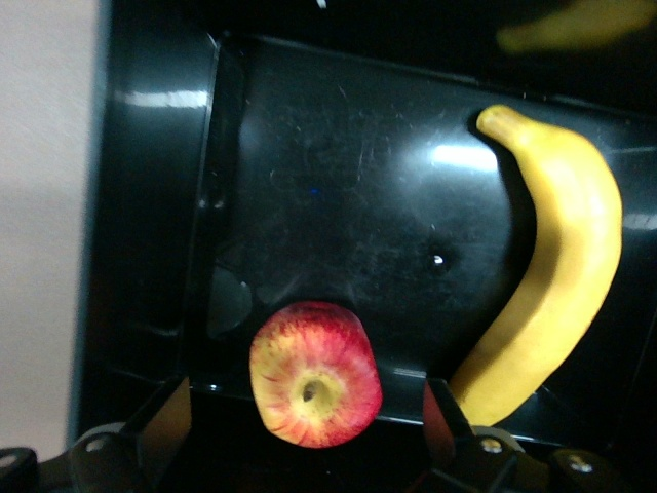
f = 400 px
1. Which would the camera see as farther away: the tray floor at [339, 196] or the small red apple at [313, 375]? Return JSON.
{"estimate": "tray floor"}
2. Which is further into the scene, the spot at pixel [453, 30] or the spot at pixel [53, 97]? Return JSON.
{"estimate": "spot at pixel [53, 97]"}
3. Find the distance between the spot at pixel [517, 157] and the camera. Answer in mm. Return JSON.
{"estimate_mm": 224}
